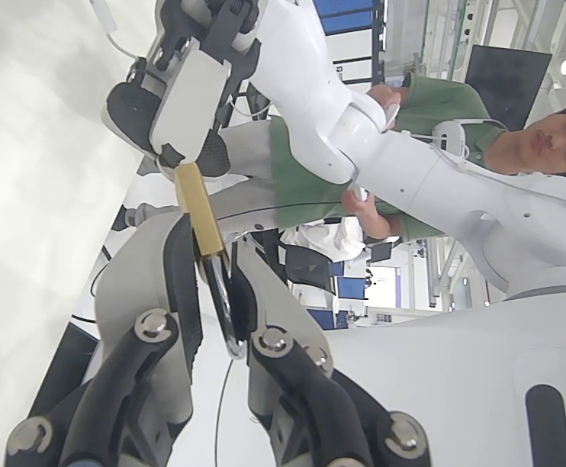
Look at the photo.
ok so the surface at (259,150) and the surface at (300,372), which one is further away from the camera in this shot

the surface at (259,150)

Work out how far the surface at (476,382) is from the surface at (552,145). Round it.

84 centimeters

Distance from camera: which is greater, the surface at (524,266) or the surface at (85,65)?

the surface at (524,266)

Find the depth of the surface at (552,145). Round it.

93 centimeters

Tell me the distance between the camera and the surface at (459,29). Round it.

546 centimeters

From this vantage point, how far off is the surface at (476,382)? Round it.

31 centimeters

Between the surface at (300,372) and the surface at (259,150), what's the distance? Round it.

111 centimeters

